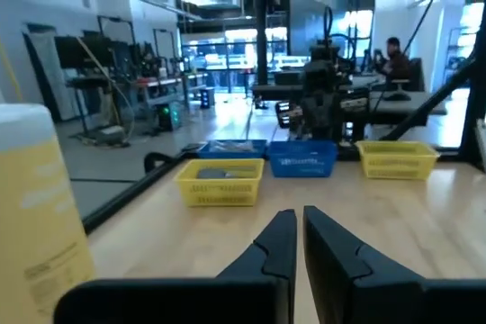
Robot, how far forward along the approach axis is the white cap at 16,125 from your fingertips? -> 12.8 cm
How far is the white cap at 16,125 from the tool's pointing line, up or down, in the wrist camera image? -> up: 0.7 cm
Left or right: which way must the jaws travel to line up with the white cap at 16,125? -> left
